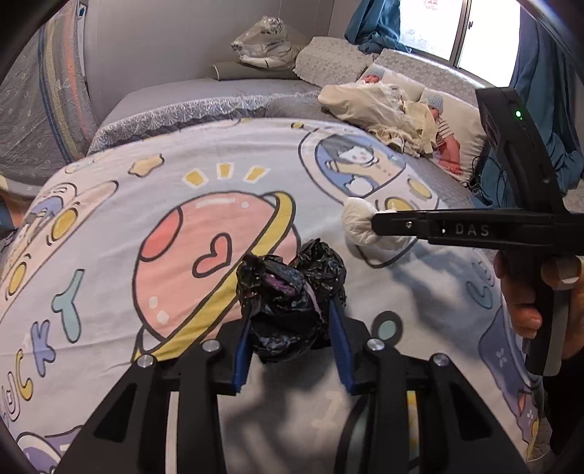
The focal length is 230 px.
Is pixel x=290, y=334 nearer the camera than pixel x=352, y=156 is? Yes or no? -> Yes
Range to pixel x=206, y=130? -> About 32.0 cm
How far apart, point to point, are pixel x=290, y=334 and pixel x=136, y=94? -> About 190.0 cm
